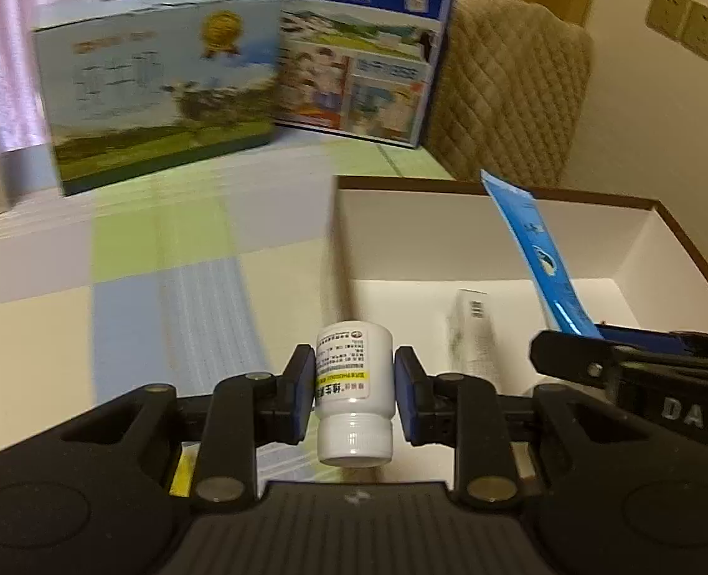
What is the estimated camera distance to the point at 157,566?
0.05 meters

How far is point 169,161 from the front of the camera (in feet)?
1.65

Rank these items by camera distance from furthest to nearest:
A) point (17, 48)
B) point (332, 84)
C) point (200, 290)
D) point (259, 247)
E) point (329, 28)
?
1. point (17, 48)
2. point (332, 84)
3. point (329, 28)
4. point (259, 247)
5. point (200, 290)

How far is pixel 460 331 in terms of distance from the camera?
0.36 meters

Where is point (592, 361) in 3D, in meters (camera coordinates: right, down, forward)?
(0.086, 0.029, 0.152)

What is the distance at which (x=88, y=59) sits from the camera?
1.184 ft

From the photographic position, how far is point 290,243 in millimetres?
461

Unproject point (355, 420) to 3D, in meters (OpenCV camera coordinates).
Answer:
(0.000, 0.039, 0.133)

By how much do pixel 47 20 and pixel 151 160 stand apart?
209 mm

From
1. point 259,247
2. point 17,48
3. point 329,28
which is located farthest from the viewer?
point 17,48

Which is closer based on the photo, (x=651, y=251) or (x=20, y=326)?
(x=20, y=326)

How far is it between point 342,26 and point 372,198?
0.28m

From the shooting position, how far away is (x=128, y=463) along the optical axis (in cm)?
6.4

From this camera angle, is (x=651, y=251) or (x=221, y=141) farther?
(x=221, y=141)

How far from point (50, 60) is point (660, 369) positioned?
0.50 meters

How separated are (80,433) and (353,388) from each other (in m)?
0.08

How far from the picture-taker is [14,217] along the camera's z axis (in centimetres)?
41.7

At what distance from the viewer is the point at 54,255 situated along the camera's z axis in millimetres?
397

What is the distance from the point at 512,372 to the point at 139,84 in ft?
1.51

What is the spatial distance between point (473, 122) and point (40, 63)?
64.8 centimetres

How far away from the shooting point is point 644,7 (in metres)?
0.63

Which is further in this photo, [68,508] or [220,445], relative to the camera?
[220,445]

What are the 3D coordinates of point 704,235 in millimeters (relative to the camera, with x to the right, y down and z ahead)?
(648, -79, 677)
